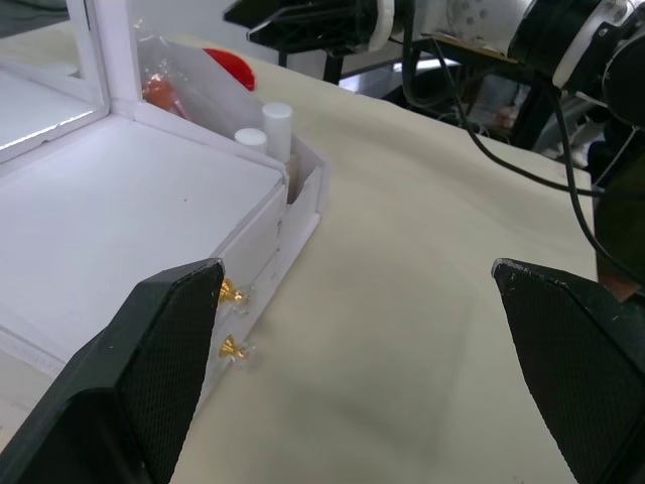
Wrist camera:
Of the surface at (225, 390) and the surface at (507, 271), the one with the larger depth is the surface at (225, 390).
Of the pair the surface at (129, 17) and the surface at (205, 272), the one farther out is the surface at (129, 17).
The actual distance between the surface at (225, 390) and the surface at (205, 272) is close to 7.7 in.
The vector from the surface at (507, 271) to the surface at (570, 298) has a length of 1.0 in.
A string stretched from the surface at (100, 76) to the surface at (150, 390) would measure 10.0 in.
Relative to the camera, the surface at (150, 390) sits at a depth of 2.5 in.
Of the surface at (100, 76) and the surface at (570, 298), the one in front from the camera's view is the surface at (570, 298).
